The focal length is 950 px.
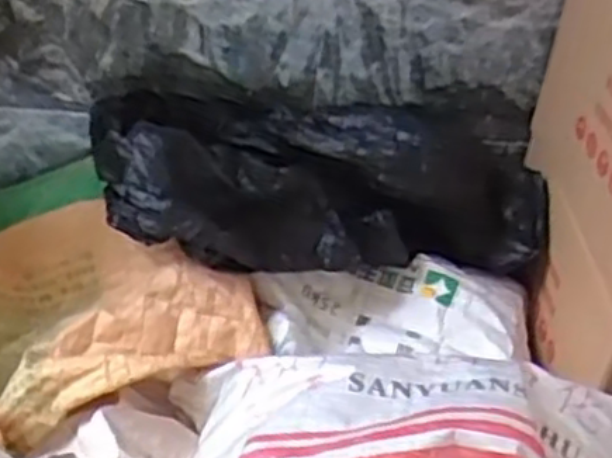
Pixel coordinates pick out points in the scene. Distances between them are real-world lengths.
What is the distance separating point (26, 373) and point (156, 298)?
0.510ft

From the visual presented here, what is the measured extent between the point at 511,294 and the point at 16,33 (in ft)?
2.168

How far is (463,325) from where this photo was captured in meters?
1.101

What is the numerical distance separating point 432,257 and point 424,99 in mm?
221

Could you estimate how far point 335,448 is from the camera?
745 mm

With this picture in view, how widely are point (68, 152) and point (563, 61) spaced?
61.6cm

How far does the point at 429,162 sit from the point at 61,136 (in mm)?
452

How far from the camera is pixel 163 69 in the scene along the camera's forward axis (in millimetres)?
1138

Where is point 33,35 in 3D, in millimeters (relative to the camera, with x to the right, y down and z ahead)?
(-313, -221, 1094)

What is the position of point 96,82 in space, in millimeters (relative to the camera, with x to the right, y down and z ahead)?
(-251, -175, 1141)

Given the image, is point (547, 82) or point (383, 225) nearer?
point (383, 225)

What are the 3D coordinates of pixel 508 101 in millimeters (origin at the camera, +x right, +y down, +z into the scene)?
(263, -164, 1247)

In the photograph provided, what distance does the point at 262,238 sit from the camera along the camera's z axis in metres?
1.013

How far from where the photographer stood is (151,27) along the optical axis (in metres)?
1.093

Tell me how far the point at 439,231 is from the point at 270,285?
8.40 inches

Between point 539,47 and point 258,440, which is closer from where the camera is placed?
point 258,440

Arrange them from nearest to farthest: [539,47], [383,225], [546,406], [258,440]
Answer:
[258,440], [546,406], [383,225], [539,47]

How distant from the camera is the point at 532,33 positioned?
1.199m

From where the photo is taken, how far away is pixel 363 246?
1.086 m

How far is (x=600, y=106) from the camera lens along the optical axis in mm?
1036

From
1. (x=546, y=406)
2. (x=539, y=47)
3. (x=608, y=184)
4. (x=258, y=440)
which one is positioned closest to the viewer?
(x=258, y=440)

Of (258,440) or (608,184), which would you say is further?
(608,184)

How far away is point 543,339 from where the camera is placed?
1149mm
